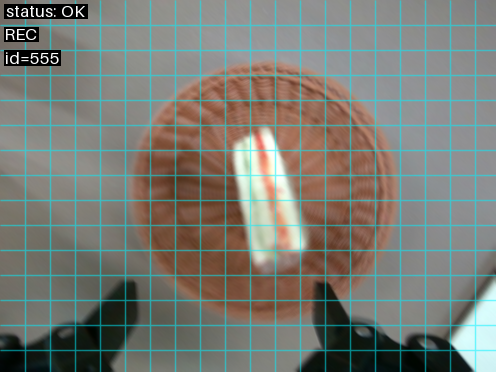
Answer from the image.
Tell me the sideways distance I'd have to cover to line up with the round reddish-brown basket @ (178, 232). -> left 0.078 m
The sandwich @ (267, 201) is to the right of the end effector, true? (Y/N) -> Y
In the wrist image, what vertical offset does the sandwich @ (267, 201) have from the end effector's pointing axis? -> up 0.021 m
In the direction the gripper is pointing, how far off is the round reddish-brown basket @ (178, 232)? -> 0.217 m
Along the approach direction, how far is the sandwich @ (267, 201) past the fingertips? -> 0.124 m
